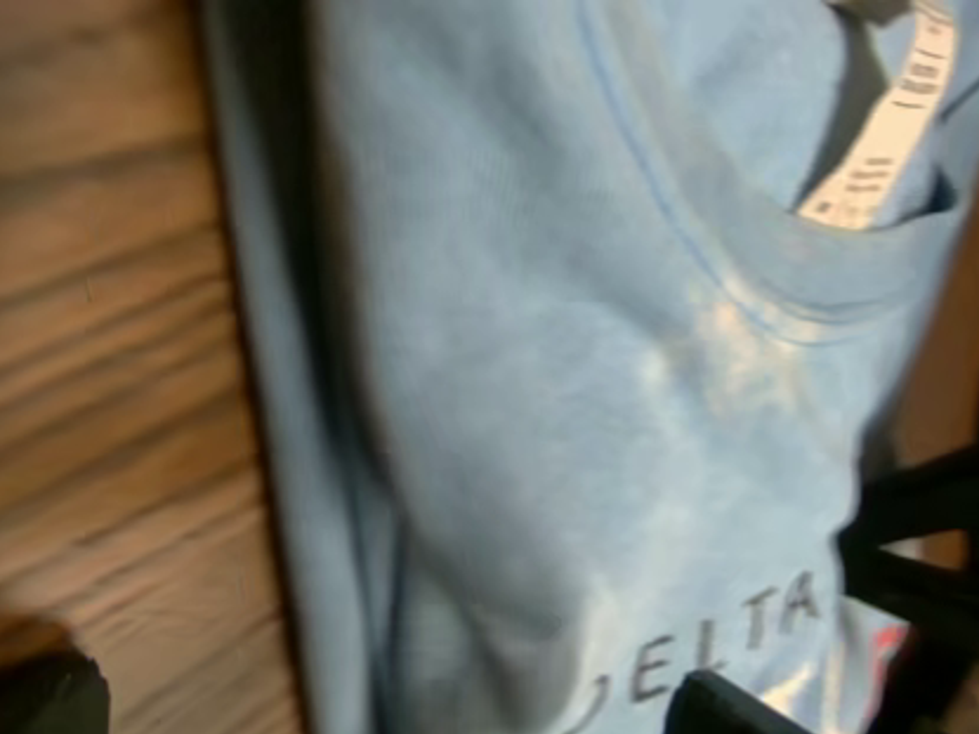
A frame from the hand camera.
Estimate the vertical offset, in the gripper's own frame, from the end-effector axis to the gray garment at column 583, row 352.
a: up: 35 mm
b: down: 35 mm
a
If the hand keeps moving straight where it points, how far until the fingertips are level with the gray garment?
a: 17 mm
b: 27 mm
b
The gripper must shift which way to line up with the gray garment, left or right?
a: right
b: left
a
